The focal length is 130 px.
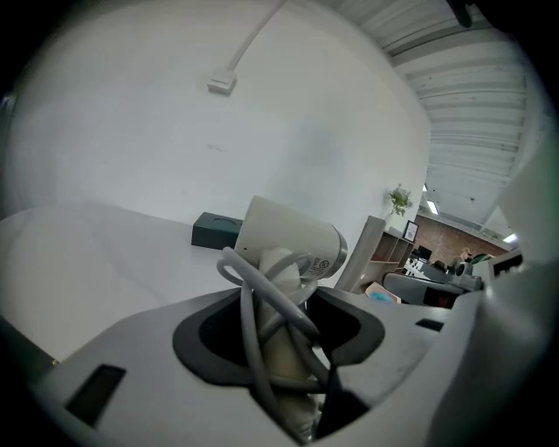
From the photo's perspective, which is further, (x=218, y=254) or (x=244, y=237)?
(x=218, y=254)

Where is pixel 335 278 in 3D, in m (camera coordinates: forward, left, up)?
(0.882, -0.416, -0.405)

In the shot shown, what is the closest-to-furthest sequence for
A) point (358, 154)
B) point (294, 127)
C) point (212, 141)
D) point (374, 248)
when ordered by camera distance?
1. point (212, 141)
2. point (294, 127)
3. point (358, 154)
4. point (374, 248)

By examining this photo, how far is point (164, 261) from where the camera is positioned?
252mm

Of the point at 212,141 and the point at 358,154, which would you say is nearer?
the point at 212,141

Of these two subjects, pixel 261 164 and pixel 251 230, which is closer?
pixel 251 230

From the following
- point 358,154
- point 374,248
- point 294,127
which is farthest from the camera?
point 374,248

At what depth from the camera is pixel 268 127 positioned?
17.46 inches

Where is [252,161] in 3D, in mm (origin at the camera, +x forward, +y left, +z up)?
(470, 100, 240)

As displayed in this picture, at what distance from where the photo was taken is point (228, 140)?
0.417 meters

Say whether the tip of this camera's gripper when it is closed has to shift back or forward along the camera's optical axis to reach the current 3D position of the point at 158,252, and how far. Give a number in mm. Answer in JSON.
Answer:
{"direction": "forward", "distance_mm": 155}

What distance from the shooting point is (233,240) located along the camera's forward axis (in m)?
0.394

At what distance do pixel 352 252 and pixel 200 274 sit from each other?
2.952ft

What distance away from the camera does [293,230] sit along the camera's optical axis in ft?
0.384

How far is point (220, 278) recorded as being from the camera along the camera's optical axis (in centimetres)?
28.3

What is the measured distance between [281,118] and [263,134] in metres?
0.104

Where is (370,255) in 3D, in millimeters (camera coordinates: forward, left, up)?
(719, -574, -198)

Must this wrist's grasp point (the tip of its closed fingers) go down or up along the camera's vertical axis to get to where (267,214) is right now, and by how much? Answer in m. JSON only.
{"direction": "up", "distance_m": 0.062}

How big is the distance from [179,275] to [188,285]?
36 mm

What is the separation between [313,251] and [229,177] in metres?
0.452

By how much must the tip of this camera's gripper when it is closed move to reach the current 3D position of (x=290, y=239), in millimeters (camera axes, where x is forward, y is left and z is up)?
(6, -2, 39)

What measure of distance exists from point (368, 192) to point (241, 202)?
2.404 feet

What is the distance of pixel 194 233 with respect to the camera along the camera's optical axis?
0.344 metres

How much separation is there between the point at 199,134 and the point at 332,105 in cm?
60.0

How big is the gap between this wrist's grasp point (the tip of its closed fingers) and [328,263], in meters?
0.049

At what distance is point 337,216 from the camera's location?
68.7cm

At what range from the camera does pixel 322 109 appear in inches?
18.62
